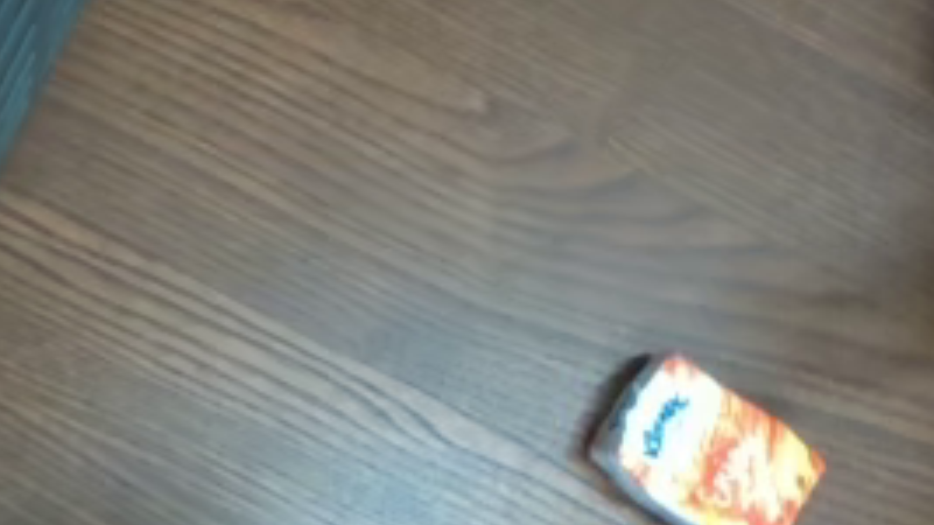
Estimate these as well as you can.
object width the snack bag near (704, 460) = 5.4 centimeters
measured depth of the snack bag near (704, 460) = 42.2 centimeters
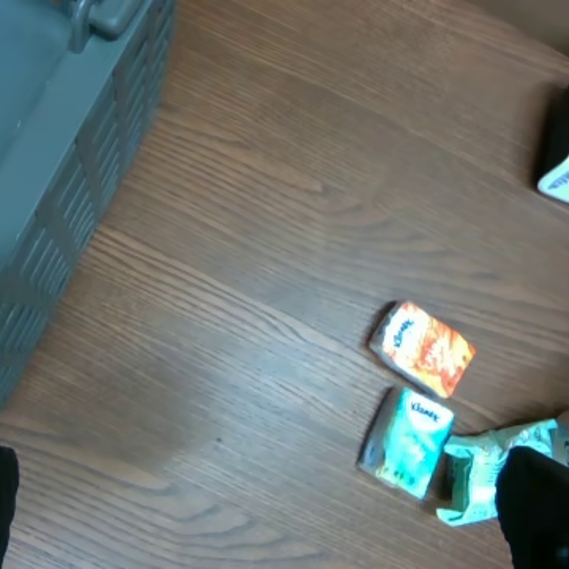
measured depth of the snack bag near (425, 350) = 42.2 centimeters
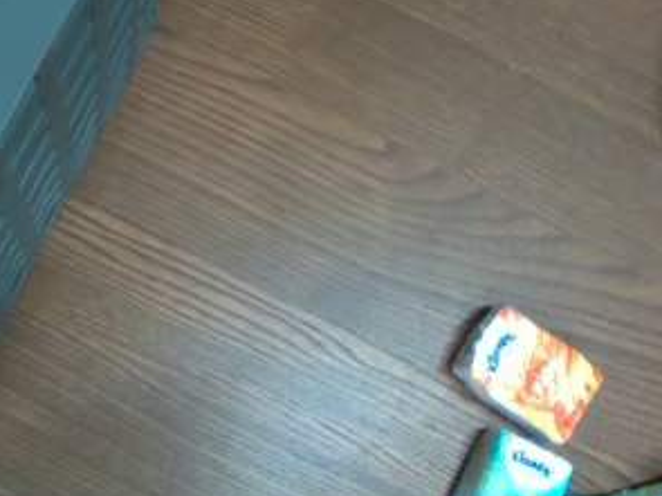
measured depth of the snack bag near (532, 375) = 42.2 centimeters
